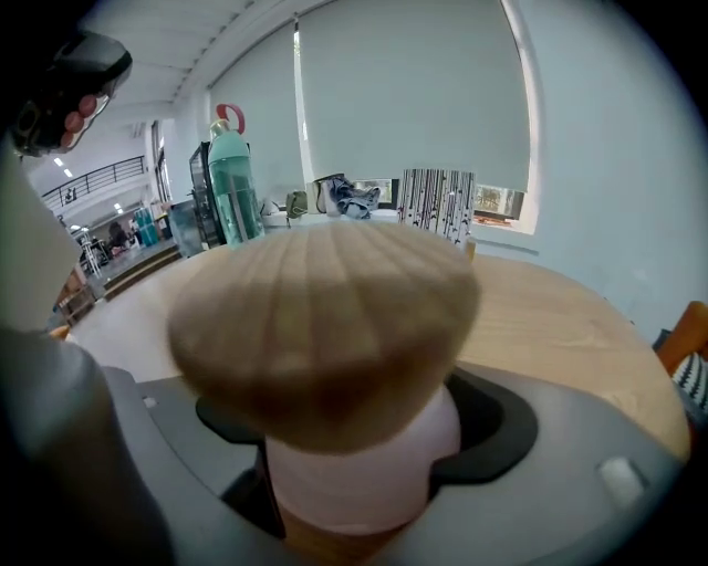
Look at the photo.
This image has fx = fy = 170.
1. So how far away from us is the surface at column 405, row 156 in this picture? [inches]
Approximately 38.4 in.
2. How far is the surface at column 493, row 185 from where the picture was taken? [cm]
Approximately 79.8 cm.
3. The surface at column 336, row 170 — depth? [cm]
Approximately 125.5 cm.
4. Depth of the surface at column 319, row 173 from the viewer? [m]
Approximately 1.333 m.
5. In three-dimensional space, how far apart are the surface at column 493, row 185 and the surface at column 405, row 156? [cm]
Approximately 61.8 cm.
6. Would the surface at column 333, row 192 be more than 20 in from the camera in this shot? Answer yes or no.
Yes.
